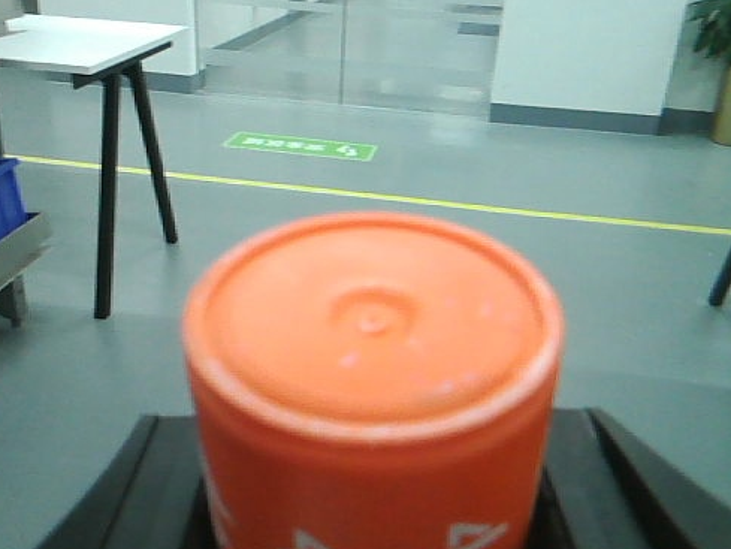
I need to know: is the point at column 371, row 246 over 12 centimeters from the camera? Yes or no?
no
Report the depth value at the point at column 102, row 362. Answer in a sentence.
The camera is separated from the point at column 102, row 362 by 194.5 centimeters.
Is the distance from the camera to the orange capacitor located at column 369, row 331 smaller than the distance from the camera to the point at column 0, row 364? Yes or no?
yes
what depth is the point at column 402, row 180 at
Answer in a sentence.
The photo places the point at column 402, row 180 at a depth of 333.6 centimeters.
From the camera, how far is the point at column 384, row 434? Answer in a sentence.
The point at column 384, row 434 has a depth from the camera of 7.1 centimeters.
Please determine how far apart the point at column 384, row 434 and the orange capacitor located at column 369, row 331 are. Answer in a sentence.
The actual distance between the point at column 384, row 434 and the orange capacitor located at column 369, row 331 is close to 1.3 centimeters.
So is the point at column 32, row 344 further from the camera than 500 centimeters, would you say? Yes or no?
no
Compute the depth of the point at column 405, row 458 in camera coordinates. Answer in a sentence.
The distance between the camera and the point at column 405, row 458 comes out to 7.1 centimeters.
